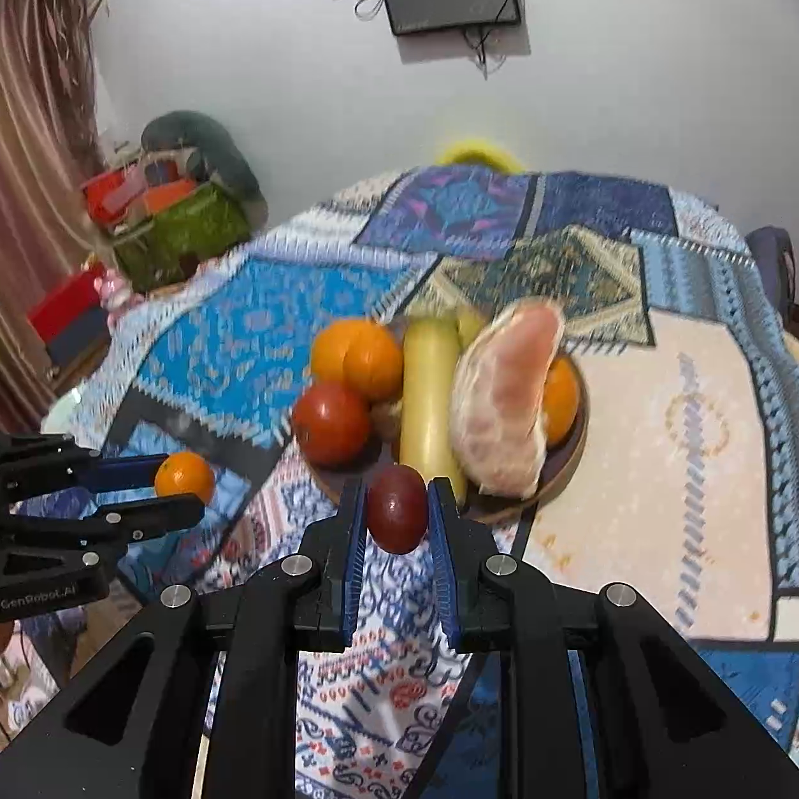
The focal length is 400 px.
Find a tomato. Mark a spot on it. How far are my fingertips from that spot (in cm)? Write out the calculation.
Where the fingertips would meet: at (396, 504), depth: about 12.9 cm
Tomato: at (331, 423), depth: about 22.1 cm
Forward = object depth - fingertip depth = 22.1 - 12.9 = 9.2 cm
Right of the fingertips: about -3.6 cm
Down from the fingertips: about -2.1 cm
Total distance = sqrt(forward^2 + right^2 + down^2) = sqrt(9.2^2 + (-3.6)^2 + (-2.1)^2) = 10.1 cm
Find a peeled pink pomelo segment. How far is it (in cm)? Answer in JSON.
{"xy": [497, 429], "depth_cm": 17.6}
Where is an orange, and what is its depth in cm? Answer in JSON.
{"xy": [561, 397], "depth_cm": 19.7}
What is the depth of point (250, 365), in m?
0.34
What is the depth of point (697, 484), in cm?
18.4
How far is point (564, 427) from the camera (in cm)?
20.2
